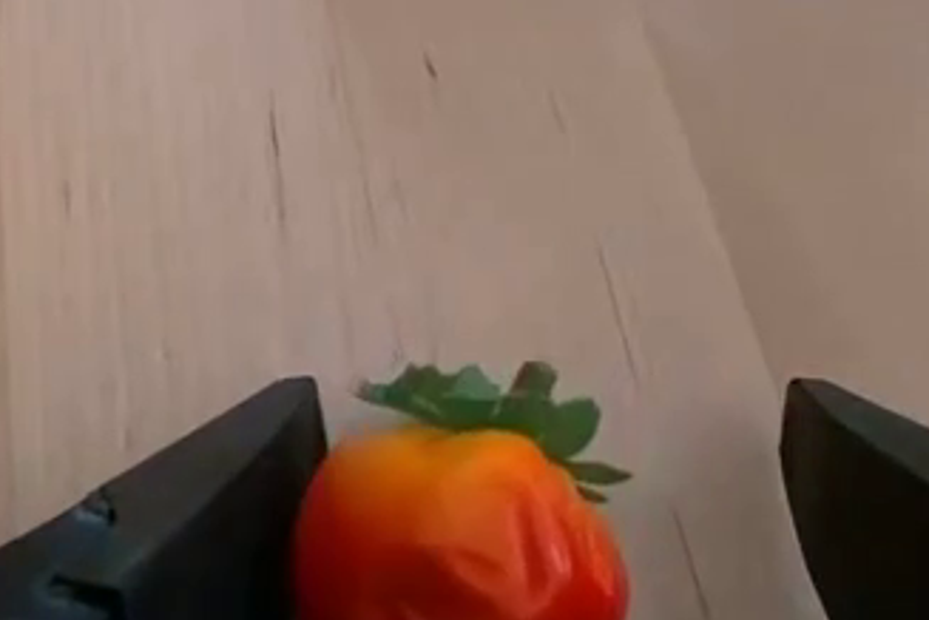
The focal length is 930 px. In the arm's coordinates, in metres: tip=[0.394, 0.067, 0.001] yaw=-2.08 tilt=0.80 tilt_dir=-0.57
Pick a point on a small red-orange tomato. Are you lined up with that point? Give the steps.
Small red-orange tomato: at (461, 575)
Going straight down, the gripper lands at: (548, 437)
Error right in the picture ~ -0.012 m
Error up in the picture ~ -0.019 m
Picture right, in the arm's axes = (cos(yaw), sin(yaw)) = (cos(-2.08), sin(-2.08)) = (-0.487, -0.873)
Picture up, in the arm's axes = (-sin(yaw), cos(yaw)) = (0.873, -0.487)
Move = error right * picture right + error up * picture up = -0.012 * (-0.487, -0.873) + (-0.019) * (0.873, -0.487) = (-0.011, 0.020) m
New position = tip + move = (0.394, 0.067) + (-0.011, 0.020) = (0.383, 0.087) m
Distance to move = sqrt((-0.011)**2 + 0.020**2) = 0.023 m
Lined up (within 0.02 m)? 0.023 >= 0.02, so no
